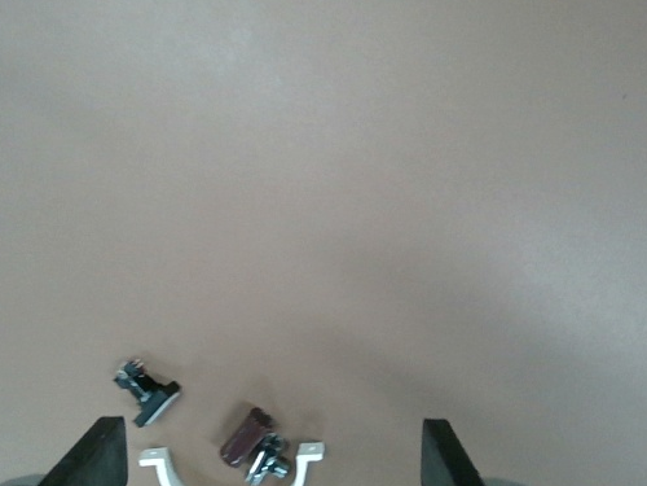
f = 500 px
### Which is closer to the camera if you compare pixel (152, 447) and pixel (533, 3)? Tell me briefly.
Of pixel (152, 447) and pixel (533, 3), the lower depth value goes to pixel (533, 3).

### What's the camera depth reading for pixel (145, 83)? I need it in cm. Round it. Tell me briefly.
The distance between the lens and pixel (145, 83) is 49 centimeters.

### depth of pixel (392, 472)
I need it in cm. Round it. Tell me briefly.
Along the camera's viewing axis, pixel (392, 472) is 54 centimeters out.

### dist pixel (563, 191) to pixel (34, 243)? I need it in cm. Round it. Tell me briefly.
The vector from pixel (563, 191) to pixel (34, 243) has a length of 54 centimeters.

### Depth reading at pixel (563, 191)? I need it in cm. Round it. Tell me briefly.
In camera coordinates, pixel (563, 191) has a depth of 49 centimeters.

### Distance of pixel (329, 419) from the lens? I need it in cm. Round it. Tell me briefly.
Pixel (329, 419) is at a depth of 54 centimeters.

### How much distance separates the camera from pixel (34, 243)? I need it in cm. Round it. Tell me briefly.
Measured from the camera, pixel (34, 243) is 51 centimeters away.

